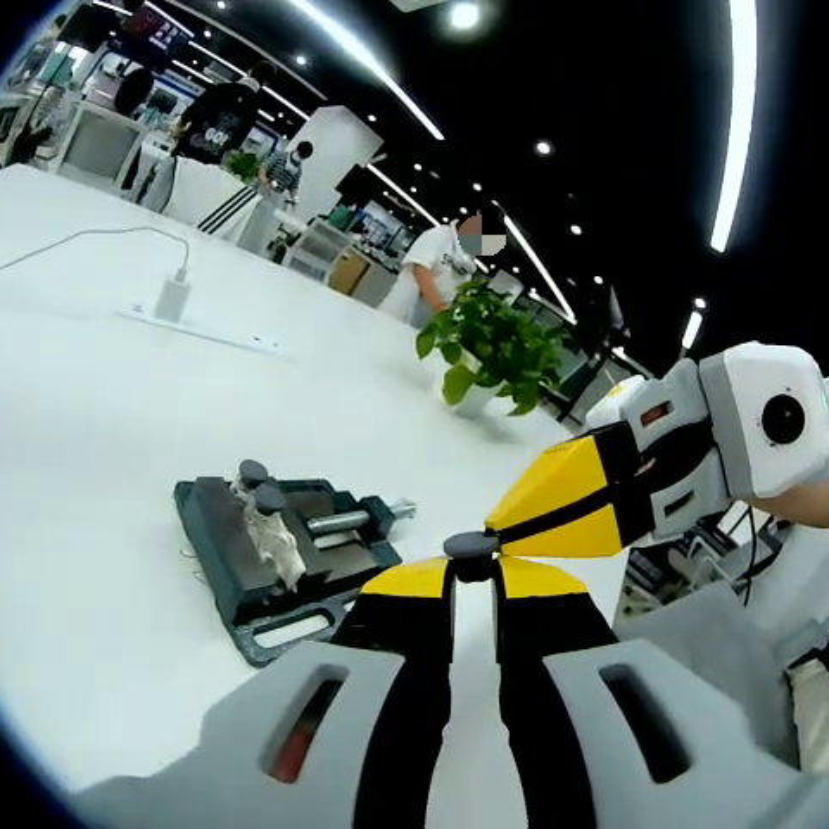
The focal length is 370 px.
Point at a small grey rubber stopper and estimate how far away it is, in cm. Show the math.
Position in the image: (467, 544)
Edge pixels: (444, 545), (498, 545)
Span in pixels = 498 - 444 = 54 px
Actual span ≈ 1.8 cm
Depth = focal length · actual span / span in pixels = 370 · 1.8 / 54 = 12.3 cm
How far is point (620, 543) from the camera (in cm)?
12.4
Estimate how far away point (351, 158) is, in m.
4.153
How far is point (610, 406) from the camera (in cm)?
14.6
